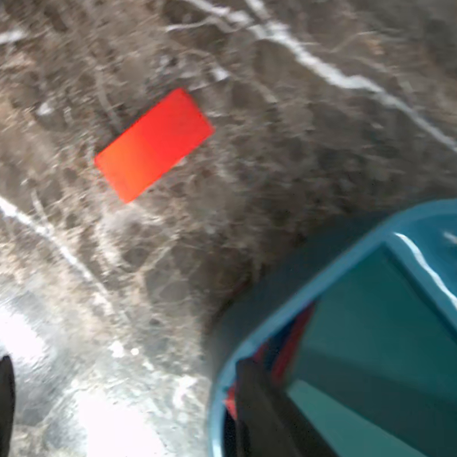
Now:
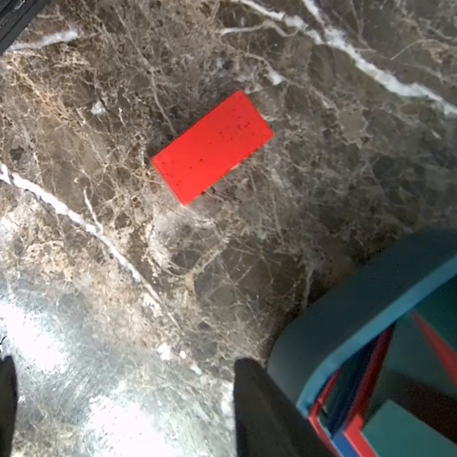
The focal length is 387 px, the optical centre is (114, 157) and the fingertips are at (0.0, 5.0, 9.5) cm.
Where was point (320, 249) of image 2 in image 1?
[266, 242]
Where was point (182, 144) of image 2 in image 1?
[124, 142]
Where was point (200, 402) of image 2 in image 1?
[153, 397]
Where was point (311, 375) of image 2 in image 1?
[229, 358]
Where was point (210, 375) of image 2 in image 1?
[162, 370]
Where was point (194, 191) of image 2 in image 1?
[139, 189]
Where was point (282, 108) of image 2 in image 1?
[228, 103]
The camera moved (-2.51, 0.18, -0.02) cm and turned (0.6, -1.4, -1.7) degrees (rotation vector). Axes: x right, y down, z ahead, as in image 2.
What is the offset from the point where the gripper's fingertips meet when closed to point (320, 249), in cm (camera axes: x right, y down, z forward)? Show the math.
In image 1: (266, 242)
Lens distortion: small
Without the rotation = (266, 242) rotated by (-0.6, 1.4, 1.7) degrees = (275, 252)
Disparity in x = 275 − 320 = -45 px
Pixels from centre = 275 − 114 = 161 px
Depth = (focal length × move right − pixels from centre × move ahead) / disparity = (387 × (-2.51) − 161 × (-0.02)) / (-45) = (-971.37 − (-3.22)) / (-45) = -968.15 / (-45) = 21.5 cm
Right of the camera ≈ 11.5 cm
Down from the camera ≈ 4.8 cm
From the fingertips = (right, down, depth) − fingertips = (11.5, 4.8, 21.5) − (0.0, 5.0, 9.5) = (11.5, -0.2, 12.0) cm
Between the fingers? no
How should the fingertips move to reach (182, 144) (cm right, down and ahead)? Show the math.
In image 1: (124, 142)
Lens distortion: small
Without the rotation = (124, 142) rotated by (-0.6, 1.4, 1.7) degrees = (134, 146)
Disparity in x = 134 − 182 = -48 px
Pixels from centre = 134 − 114 = 20 px
Depth = (focal length × move right − pixels from centre × move ahead) / disparity = (387 × (-2.51) − 20 × (-0.02)) / (-48) = (-971.37 − (-0.4)) / (-48) = -970.97 / (-48) = 20.2 cm
Right of the camera = (x − centre x) × depth / focal length = (182 − 114) × 20.2 / 387 = 3.5 cm
Down from the camera = (y − centre y) × depth / focal length = (144 − 157) × 20.2 / 387 = -0.7 cm
From the fingertips = (right, down, depth) − fingertips = (3.5, -0.7, 20.2) − (0.0, 5.0, 9.5) = (3.5, -5.7, 10.7) cm
Between the fingers? no
